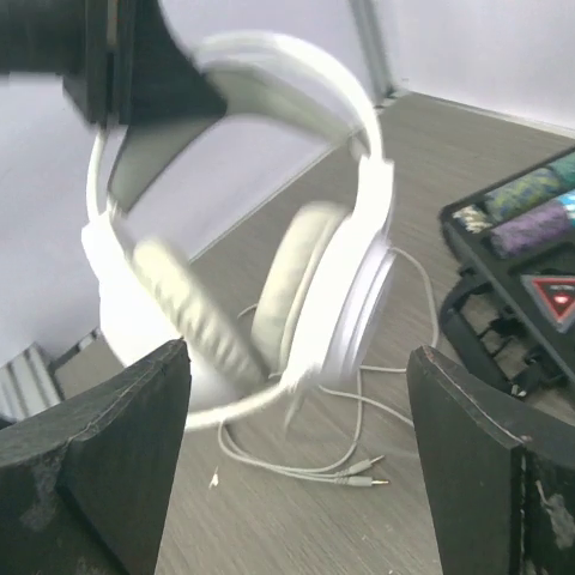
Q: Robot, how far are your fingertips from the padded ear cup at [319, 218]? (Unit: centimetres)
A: Something like 13.6cm.
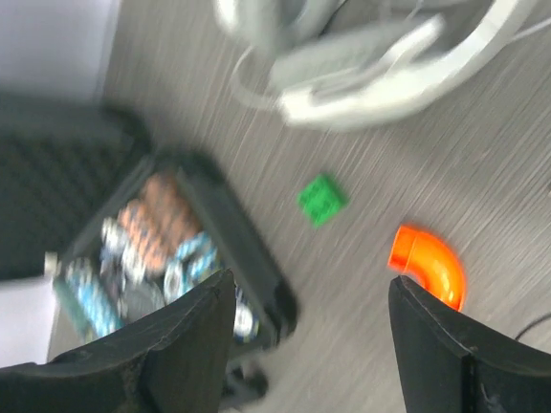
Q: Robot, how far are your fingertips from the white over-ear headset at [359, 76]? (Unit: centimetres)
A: Something like 13.0cm.
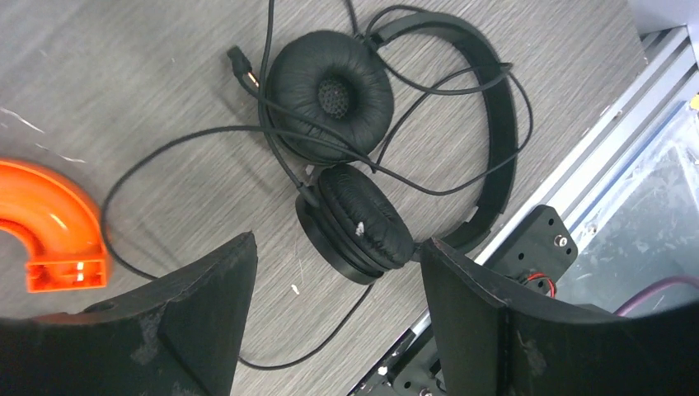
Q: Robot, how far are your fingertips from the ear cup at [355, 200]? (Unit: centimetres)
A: Something like 3.4cm.
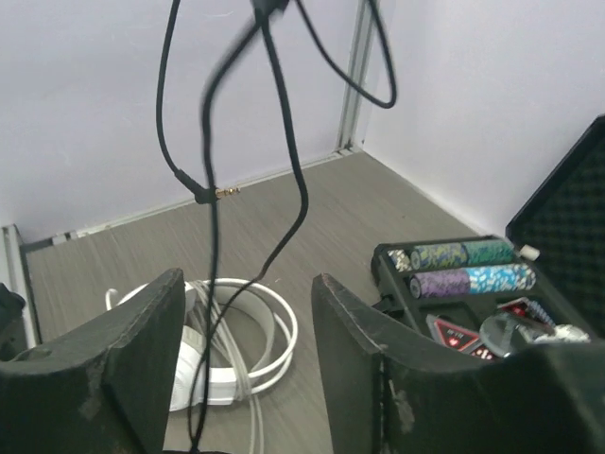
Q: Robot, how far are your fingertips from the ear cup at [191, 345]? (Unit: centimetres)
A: Something like 31.5cm.
